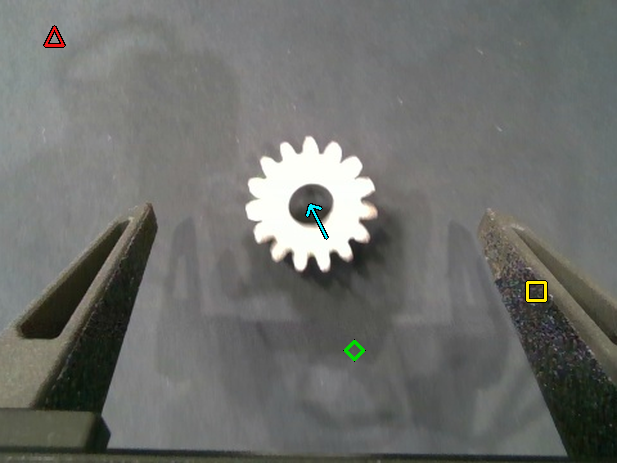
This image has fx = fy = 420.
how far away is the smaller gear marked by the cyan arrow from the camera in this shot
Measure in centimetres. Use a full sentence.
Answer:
The camera depth at the smaller gear marked by the cyan arrow is 15.1 cm.
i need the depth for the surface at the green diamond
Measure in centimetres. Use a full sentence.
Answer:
The camera depth at the surface at the green diamond is 16.5 cm.
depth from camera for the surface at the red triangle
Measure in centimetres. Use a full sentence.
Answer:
The estimated depth of the surface at the red triangle from the camera is 16.0 cm.
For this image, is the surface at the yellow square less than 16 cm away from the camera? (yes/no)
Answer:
Yes.
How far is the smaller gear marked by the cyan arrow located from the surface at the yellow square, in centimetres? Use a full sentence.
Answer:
The distance separating the smaller gear marked by the cyan arrow and the surface at the yellow square is roughly 7.7 cm.
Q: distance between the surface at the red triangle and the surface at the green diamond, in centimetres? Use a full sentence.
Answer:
In the real scene, the surface at the red triangle and the surface at the green diamond are separated by 17.3 cm, point to point.
